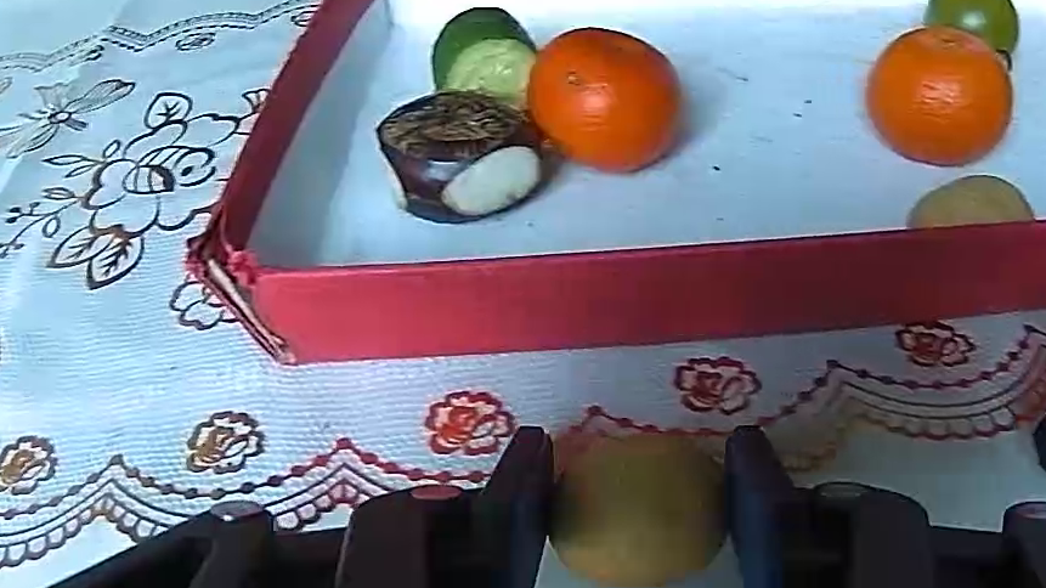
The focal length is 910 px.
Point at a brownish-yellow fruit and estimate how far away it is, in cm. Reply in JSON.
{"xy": [635, 505], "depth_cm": 13.3}
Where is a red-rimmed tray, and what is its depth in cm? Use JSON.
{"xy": [770, 176], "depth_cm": 25.6}
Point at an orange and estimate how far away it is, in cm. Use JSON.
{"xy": [939, 83], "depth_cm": 24.0}
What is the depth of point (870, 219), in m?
0.240
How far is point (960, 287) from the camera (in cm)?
19.9
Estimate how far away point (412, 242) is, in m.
0.233
